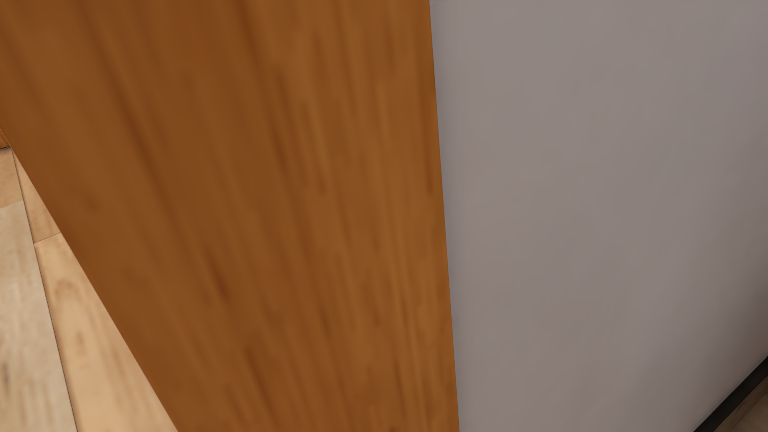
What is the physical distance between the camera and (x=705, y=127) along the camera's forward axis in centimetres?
29.7

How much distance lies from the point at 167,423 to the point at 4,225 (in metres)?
0.87

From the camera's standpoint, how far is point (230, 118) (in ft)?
0.39

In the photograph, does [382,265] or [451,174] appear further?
[451,174]

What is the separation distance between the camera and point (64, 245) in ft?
3.97

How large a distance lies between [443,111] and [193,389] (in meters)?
0.11

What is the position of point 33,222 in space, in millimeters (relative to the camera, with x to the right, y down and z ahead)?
(-865, 16, 1313)

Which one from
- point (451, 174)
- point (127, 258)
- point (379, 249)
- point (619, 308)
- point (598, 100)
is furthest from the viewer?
point (619, 308)

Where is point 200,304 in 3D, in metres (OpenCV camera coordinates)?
(-0.047, 0.022, 0.135)

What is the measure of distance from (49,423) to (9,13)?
91.5 cm

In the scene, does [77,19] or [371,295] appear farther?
[371,295]

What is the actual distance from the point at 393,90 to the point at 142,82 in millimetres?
63

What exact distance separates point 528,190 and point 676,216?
0.16m

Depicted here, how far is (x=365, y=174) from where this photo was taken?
0.15 m

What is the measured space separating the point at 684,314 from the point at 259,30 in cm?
41.2

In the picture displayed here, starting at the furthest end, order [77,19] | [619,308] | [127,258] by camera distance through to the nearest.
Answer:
[619,308], [127,258], [77,19]

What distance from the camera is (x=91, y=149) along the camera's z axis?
0.10 metres

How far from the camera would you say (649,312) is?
0.37 metres

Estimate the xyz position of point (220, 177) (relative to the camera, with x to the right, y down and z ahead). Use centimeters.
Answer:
(-3.8, -0.9, 12.4)

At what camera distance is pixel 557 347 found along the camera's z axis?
11.98 inches

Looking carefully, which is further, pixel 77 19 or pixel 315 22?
pixel 315 22

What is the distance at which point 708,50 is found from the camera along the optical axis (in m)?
0.26

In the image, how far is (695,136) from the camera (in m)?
0.29
